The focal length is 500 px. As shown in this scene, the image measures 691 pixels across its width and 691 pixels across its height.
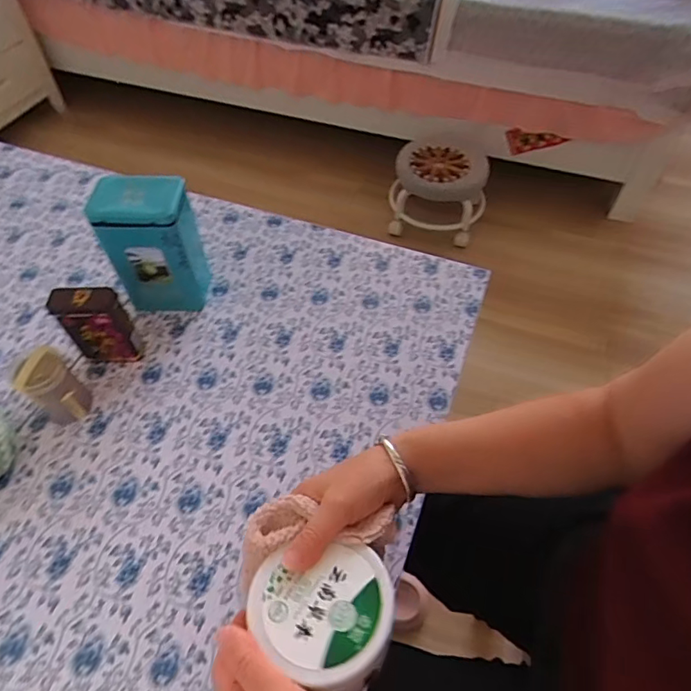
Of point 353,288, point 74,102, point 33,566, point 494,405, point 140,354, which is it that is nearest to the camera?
point 33,566

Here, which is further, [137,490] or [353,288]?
[353,288]

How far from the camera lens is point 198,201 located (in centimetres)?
71.3

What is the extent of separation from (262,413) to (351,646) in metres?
0.255

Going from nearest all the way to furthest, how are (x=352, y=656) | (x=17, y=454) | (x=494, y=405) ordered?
1. (x=352, y=656)
2. (x=17, y=454)
3. (x=494, y=405)

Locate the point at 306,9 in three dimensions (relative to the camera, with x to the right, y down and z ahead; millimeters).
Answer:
(-113, -964, 1434)

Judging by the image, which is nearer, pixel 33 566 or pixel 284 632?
pixel 284 632

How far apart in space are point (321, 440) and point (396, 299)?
0.670ft

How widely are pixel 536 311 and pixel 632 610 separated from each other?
4.093 ft

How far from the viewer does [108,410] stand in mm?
512

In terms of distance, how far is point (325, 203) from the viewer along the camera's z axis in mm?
1665

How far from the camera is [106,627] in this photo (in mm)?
397

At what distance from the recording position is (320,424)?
0.505 metres

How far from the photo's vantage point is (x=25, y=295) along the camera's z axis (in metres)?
0.604

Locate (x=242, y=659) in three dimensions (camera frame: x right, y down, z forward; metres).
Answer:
(-0.059, 0.181, 0.288)

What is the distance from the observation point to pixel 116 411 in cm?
51.1

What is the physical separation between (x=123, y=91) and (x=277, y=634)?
2.152 meters

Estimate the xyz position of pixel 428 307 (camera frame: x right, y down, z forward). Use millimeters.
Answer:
(99, -45, 597)

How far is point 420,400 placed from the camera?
20.57 inches

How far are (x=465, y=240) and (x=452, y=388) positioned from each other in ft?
3.525

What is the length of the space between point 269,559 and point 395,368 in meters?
0.263

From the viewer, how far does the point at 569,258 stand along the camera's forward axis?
1541 millimetres

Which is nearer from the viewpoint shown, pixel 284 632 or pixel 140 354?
pixel 284 632
